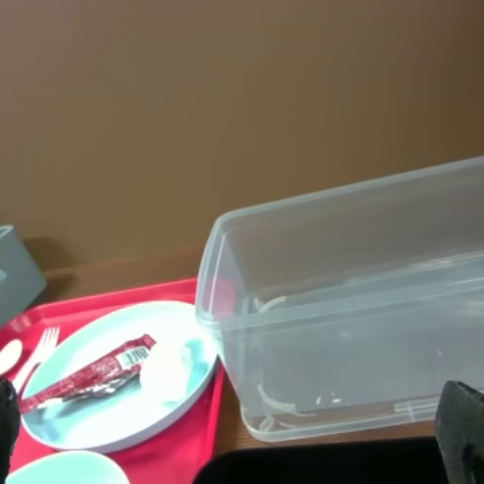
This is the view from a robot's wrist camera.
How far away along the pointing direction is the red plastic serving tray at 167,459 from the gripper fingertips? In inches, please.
roughly 5.7 inches
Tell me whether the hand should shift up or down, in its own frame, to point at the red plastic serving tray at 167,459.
down
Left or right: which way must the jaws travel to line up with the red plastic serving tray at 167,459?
left
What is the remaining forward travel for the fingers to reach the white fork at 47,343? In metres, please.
roughly 0.317 metres
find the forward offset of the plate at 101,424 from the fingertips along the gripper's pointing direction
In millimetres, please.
roughly 186 millimetres
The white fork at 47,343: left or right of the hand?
left
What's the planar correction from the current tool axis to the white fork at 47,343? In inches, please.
left: 7.9 inches, then down: 9.1 inches
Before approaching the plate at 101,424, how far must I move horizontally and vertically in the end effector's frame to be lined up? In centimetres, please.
left: 10.3 centimetres, then down: 21.0 centimetres
